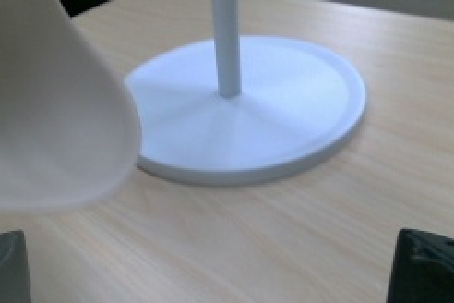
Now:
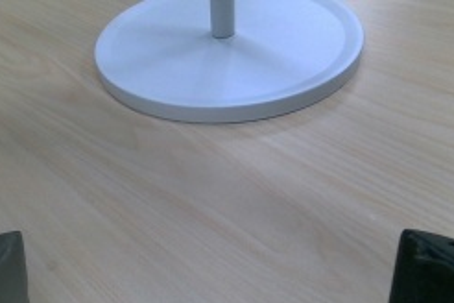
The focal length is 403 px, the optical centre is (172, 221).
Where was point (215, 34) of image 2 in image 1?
[222, 92]
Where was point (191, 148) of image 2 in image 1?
[200, 212]
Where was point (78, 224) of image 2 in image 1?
[94, 292]
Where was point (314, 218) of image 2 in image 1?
[321, 287]
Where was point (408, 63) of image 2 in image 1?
[410, 120]
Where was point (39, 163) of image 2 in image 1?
[56, 227]
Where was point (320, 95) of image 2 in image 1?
[324, 155]
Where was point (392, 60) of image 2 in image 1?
[394, 116]
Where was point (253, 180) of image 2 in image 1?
[261, 245]
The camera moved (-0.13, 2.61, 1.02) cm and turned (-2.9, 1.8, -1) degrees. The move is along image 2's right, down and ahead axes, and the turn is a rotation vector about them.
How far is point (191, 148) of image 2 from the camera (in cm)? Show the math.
Same point in image 1: (200, 212)
Lens distortion: small
Without the rotation = (200, 212) rotated by (2.9, -1.8, 1) degrees = (188, 192)
Disparity in y = 192 - 148 = 44 px
Pixels from centre = 192 - 221 = -29 px
Depth = (focal length * move down - pixels from centre * move ahead) / disparity = (403 * 2.61 - (-29) * 1.02) / 44 = (1051.83 - (-29.58)) / 44 = 1081.41 / 44 = 24.6 cm
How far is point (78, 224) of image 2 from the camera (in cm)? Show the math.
Same point in image 1: (94, 292)
Lens distortion: small
Without the rotation = (94, 292) rotated by (2.9, -1.8, 1) degrees = (80, 270)
Disparity in y = 270 - 224 = 46 px
Pixels from centre = 270 - 221 = 49 px
Depth = (focal length * move down - pixels from centre * move ahead) / disparity = (403 * 2.61 - 49 * 1.02) / 46 = (1051.83 - 49.98) / 46 = 1001.85 / 46 = 21.8 cm
